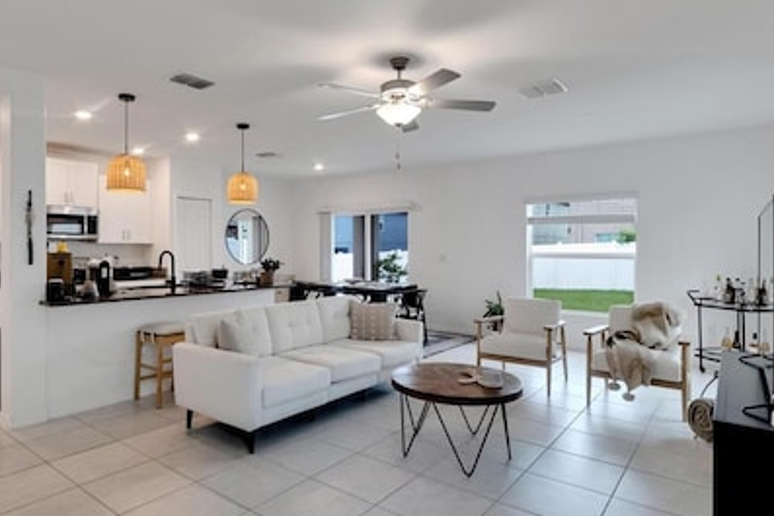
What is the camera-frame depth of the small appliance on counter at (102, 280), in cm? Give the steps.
Edge pixels: (100, 259), (102, 300)
True span across the line of sight ≈ 36.2 cm
Apparent span = sqrt((102 - 100)^2 + (300 - 259)^2) = 41 px
Focal length ≈ 520 px
Depth = focal length * true span / apparent span = 520 * 36.2 / 41 = 459.1 cm
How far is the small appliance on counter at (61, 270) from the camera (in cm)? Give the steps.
Edge pixels: (66, 251), (66, 290)
True span across the line of sight ≈ 32.6 cm
Apparent span = 290 - 251 = 39 px
Depth = focal length * true span / apparent span = 520 * 32.6 / 39 = 434.7 cm
